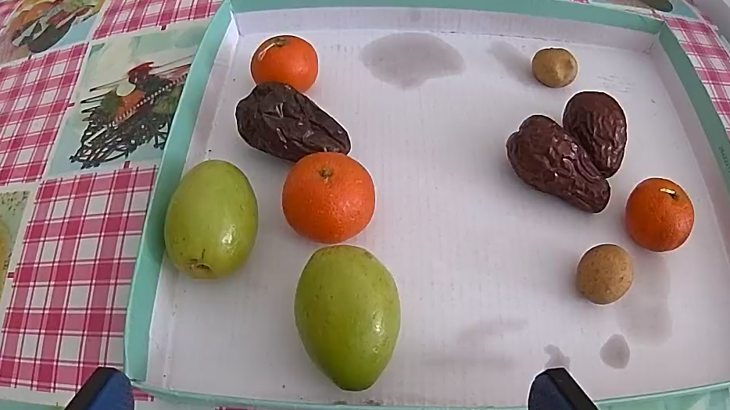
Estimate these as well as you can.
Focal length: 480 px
If the robot picked up the green fruit at (345, 293), it would carry it to the wrinkled dark brown date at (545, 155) by moving it to the right in the frame.
Left/right direction to push the large orange mandarin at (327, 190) to the wrinkled dark brown date: right.
Vertical direction in the photo, the green fruit at (345, 293) to the large orange mandarin: up.
